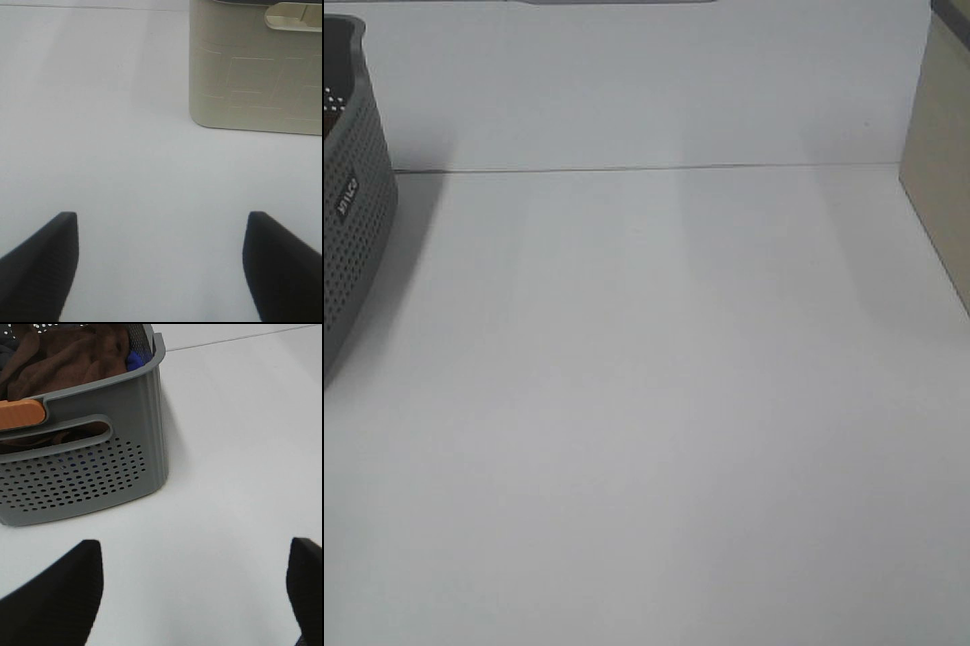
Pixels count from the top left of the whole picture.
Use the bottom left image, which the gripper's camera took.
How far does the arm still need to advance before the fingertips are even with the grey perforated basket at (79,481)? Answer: around 10.2 inches
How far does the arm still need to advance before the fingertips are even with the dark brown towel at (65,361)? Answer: around 16.1 inches
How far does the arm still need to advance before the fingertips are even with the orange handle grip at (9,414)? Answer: around 7.6 inches
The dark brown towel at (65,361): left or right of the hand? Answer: left
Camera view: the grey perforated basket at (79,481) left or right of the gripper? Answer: left
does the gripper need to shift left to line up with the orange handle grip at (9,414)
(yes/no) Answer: yes
